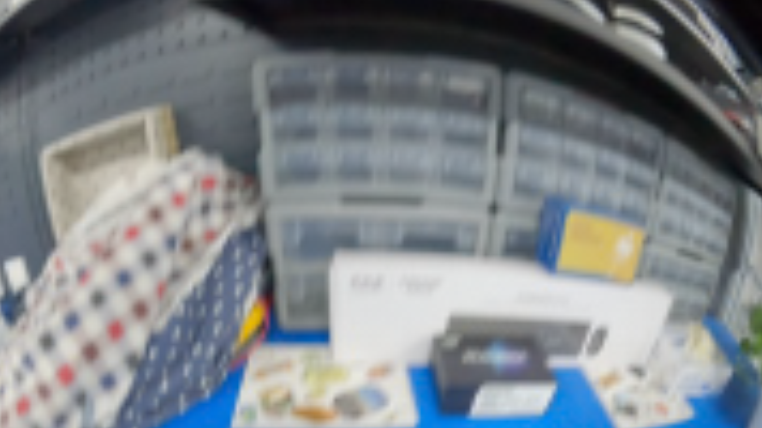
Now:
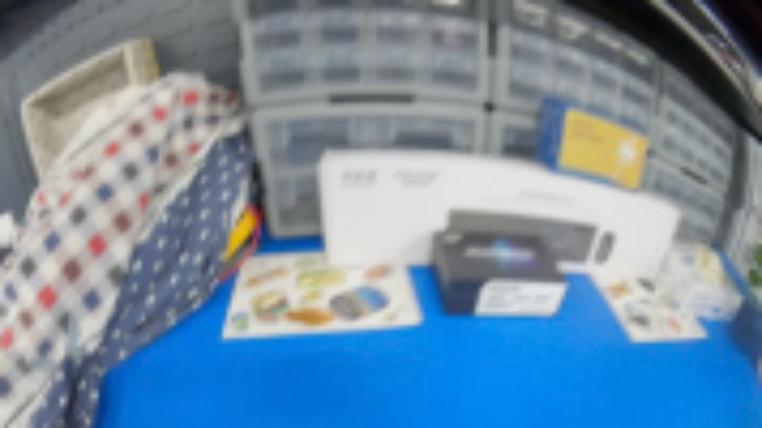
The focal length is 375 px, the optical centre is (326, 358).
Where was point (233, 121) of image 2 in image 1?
[248, 211]
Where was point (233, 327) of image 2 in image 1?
[241, 419]
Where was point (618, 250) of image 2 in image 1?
[610, 342]
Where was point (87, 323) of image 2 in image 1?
[103, 402]
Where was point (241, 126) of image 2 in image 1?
[256, 218]
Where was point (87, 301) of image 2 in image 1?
[104, 382]
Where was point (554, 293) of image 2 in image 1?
[545, 393]
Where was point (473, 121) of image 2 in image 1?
[477, 224]
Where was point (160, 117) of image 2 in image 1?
[179, 204]
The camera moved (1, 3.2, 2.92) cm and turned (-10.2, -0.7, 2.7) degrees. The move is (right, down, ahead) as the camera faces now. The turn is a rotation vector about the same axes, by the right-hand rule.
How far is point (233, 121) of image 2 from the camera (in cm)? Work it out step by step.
Same point in image 1: (248, 211)
Lens distortion: too large to triangulate
Estimated depth ≈ 40.5 cm
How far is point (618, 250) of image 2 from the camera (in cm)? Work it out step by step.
Same point in image 1: (610, 342)
Lens distortion: too large to triangulate
Estimated depth ≈ 38.6 cm
